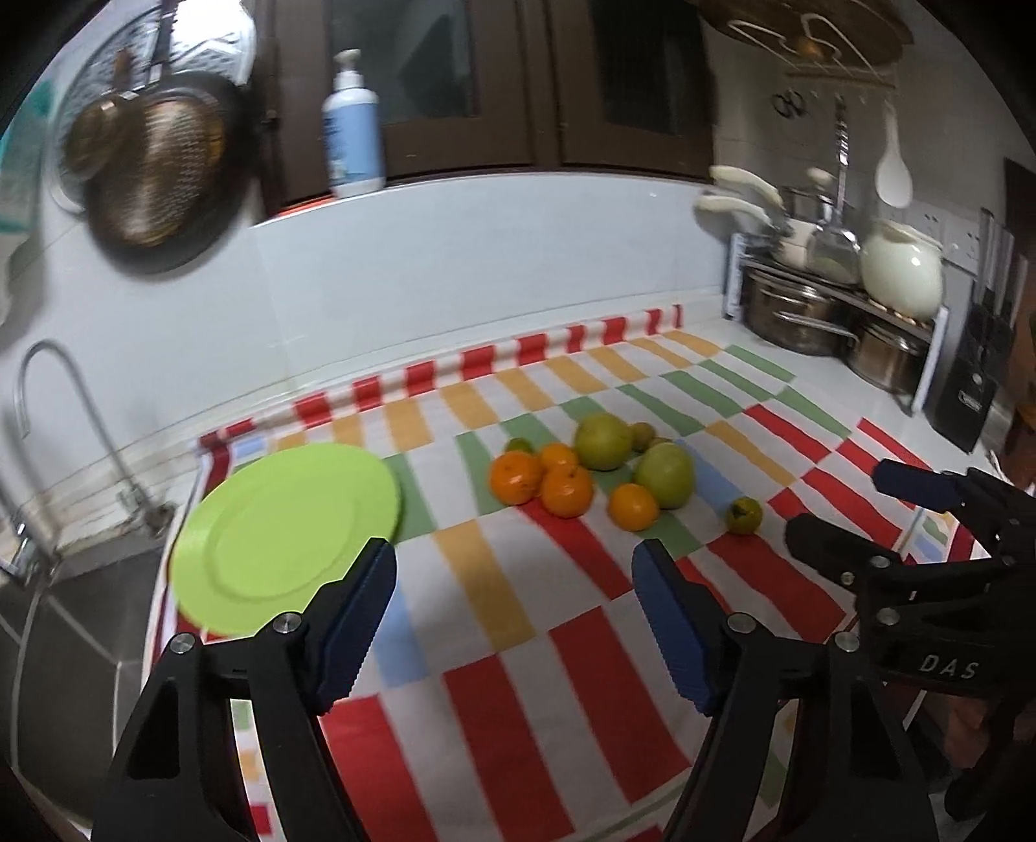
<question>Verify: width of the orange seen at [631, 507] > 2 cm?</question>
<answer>yes</answer>
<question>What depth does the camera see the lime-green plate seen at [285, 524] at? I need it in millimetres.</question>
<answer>Its depth is about 296 mm.</answer>
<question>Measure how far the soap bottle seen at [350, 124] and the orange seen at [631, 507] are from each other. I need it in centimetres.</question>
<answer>Looks like 46 cm.</answer>
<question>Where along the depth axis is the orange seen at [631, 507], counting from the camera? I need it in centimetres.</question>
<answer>It's roughly 27 cm from the lens.</answer>
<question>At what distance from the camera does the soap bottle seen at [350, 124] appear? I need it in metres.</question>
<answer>I'd estimate 0.30 m.</answer>
